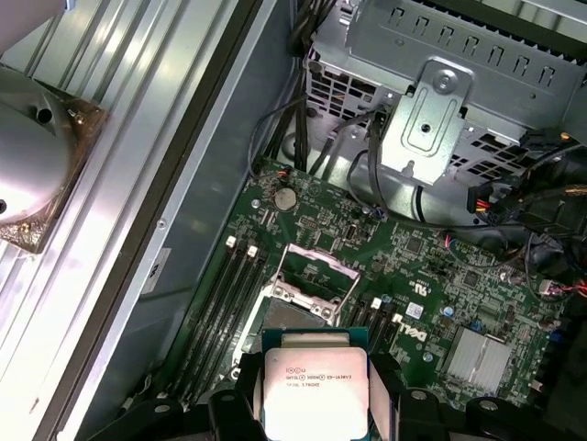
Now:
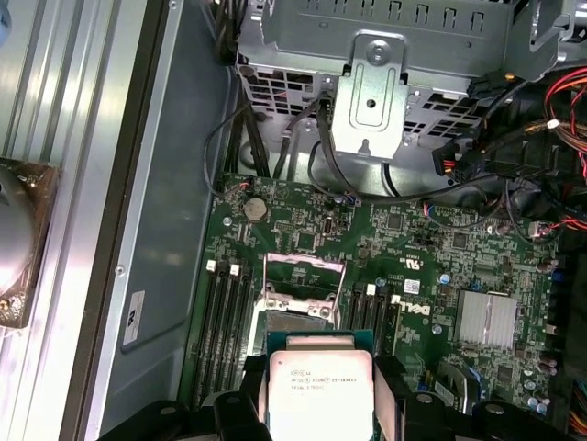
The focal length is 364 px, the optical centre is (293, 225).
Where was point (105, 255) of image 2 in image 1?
[152, 206]
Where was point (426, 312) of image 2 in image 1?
[422, 338]
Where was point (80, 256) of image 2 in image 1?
[105, 202]
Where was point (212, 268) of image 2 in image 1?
[231, 244]
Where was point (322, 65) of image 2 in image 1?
[388, 80]
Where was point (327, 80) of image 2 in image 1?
[389, 95]
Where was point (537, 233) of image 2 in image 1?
[547, 291]
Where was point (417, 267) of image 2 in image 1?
[424, 294]
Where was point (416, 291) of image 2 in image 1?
[418, 316]
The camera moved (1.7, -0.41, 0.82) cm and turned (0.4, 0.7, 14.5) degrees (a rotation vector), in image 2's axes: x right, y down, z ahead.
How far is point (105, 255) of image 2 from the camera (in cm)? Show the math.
In image 1: (152, 206)
Lens distortion: small
Without the rotation = (152, 206) rotated by (-0.4, -0.7, -14.5) degrees = (147, 245)
Shift in x = 147 - 105 = 42 px
Pixels from centre = 147 - 293 = -146 px
Depth = (focal length × move right - pixels from centre × move ahead) / shift = (364 × 1.7 - (-146) × 0.82) / 42 = (618.8 - (-119.72)) / 42 = 738.52 / 42 = 17.6 cm
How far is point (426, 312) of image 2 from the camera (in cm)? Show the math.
In image 1: (422, 338)
Lens distortion: small
Without the rotation = (422, 338) rotated by (-0.4, -0.7, -14.5) degrees = (442, 305)
Shift in x = 442 - 426 = 16 px
Pixels from centre = 442 - 293 = 149 px
Depth = (focal length × move right - pixels from centre × move ahead) / shift = (364 × 1.7 - 149 × 0.82) / 16 = (618.8 - 122.18) / 16 = 496.62 / 16 = 31.0 cm
